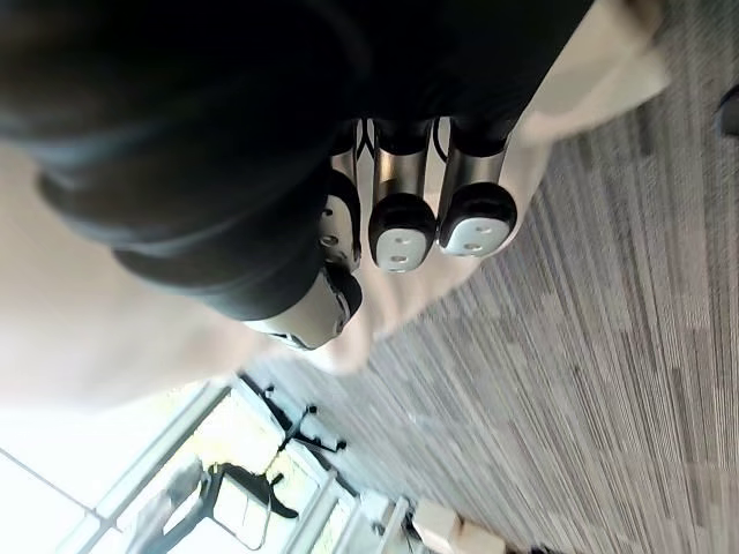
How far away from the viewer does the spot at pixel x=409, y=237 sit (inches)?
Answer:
Approx. 4.3 in.
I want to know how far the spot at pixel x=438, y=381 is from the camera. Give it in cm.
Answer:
Approx. 107.9 cm.
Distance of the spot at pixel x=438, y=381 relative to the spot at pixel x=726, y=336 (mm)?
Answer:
Approx. 665 mm.
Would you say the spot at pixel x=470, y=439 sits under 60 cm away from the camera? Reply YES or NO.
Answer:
NO.
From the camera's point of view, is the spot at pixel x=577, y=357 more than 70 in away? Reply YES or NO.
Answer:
NO.
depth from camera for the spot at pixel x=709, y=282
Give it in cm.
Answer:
Approx. 51.3 cm.
